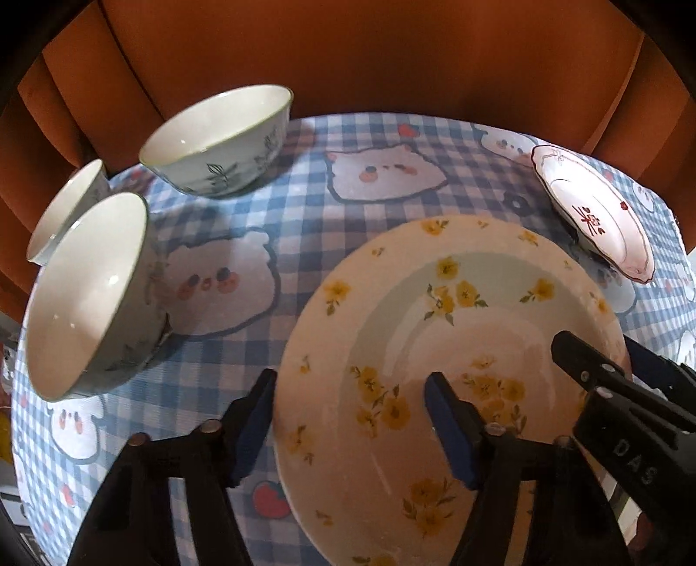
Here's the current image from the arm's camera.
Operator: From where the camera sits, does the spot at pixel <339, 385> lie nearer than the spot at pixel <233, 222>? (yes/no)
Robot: yes
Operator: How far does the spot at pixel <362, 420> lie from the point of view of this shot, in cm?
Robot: It's about 10.6 centimetres away.
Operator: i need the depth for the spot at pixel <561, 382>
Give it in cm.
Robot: Somewhere near 11.6 centimetres.
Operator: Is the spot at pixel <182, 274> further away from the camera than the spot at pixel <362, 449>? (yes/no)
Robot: yes
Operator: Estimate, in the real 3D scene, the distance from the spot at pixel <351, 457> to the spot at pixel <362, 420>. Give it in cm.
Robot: Close to 1.8 centimetres.
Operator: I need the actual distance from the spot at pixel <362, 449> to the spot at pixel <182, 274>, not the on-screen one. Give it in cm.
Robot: Approximately 16.4 centimetres.
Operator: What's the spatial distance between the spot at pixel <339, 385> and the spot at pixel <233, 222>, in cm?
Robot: Looks like 15.0 centimetres.
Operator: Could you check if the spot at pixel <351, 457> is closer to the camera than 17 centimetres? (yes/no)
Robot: yes
